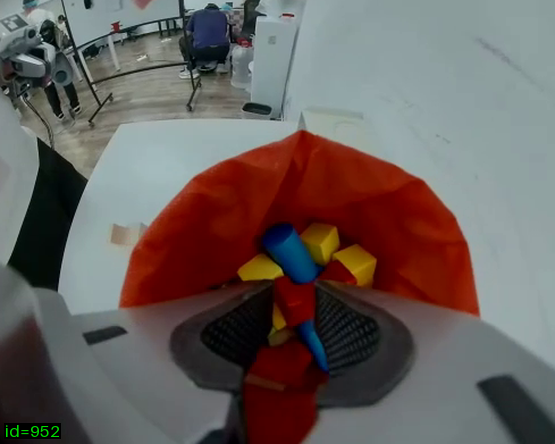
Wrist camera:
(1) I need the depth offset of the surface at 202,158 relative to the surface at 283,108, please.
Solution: -101 cm.
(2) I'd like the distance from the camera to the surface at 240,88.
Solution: 159 cm.
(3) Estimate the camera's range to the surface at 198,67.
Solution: 153 cm.
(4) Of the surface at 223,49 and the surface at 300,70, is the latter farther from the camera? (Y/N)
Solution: N.
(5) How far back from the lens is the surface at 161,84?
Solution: 152 cm.
